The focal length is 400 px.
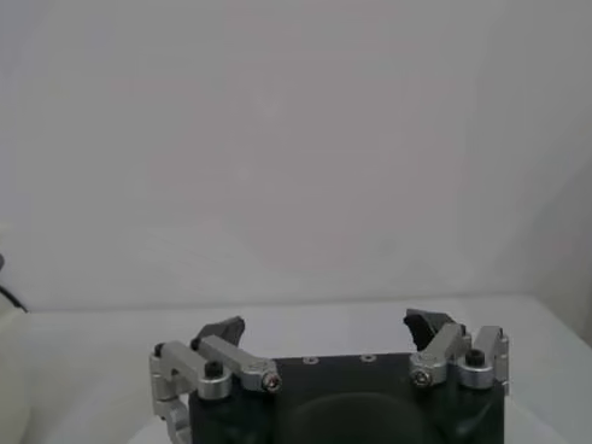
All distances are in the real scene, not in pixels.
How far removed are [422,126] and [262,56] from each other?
20.4 cm

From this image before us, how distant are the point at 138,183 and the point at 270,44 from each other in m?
0.245

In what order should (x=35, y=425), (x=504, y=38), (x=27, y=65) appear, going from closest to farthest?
1. (x=35, y=425)
2. (x=504, y=38)
3. (x=27, y=65)

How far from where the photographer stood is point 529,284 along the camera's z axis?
51.0cm

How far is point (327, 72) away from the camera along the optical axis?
1.509 ft

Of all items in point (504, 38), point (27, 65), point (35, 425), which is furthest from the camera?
point (27, 65)

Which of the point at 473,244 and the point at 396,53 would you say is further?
the point at 473,244

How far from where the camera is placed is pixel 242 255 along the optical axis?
21.27 inches

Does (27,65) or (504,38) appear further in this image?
(27,65)

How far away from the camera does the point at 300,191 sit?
50.5 cm

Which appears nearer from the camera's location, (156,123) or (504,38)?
(504,38)

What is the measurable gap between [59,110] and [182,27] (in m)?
0.194

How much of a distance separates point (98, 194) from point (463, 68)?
0.482 m

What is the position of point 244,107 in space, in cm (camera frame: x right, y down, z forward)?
(-6.2, -13.7, 48.2)

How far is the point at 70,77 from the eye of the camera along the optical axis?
19.52 inches

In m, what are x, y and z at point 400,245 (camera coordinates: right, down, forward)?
(0.136, 0.031, 0.513)

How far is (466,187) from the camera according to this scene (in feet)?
1.578

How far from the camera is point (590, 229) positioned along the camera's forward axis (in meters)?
0.480

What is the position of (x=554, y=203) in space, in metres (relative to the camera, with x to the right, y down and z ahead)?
(0.315, -0.023, 0.475)

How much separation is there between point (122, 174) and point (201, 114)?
0.136 meters

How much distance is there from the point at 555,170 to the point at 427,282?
0.670ft

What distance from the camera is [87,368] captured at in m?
0.435

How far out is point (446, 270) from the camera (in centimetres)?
51.7
